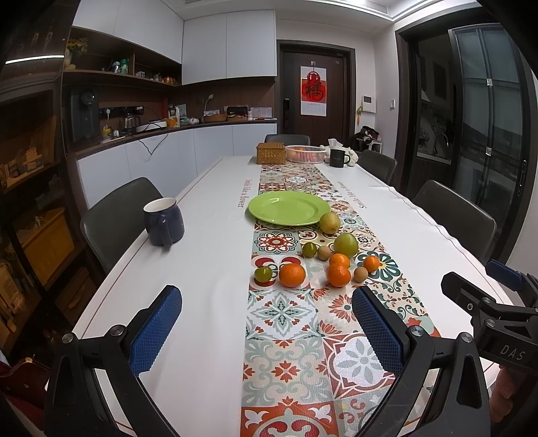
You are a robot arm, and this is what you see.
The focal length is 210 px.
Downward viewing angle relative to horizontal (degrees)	27
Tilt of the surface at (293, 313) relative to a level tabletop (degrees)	0
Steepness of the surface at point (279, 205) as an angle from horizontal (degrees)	5
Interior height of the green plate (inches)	0.6
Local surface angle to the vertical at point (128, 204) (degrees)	35
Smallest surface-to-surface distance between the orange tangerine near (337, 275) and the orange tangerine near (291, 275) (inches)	1.4
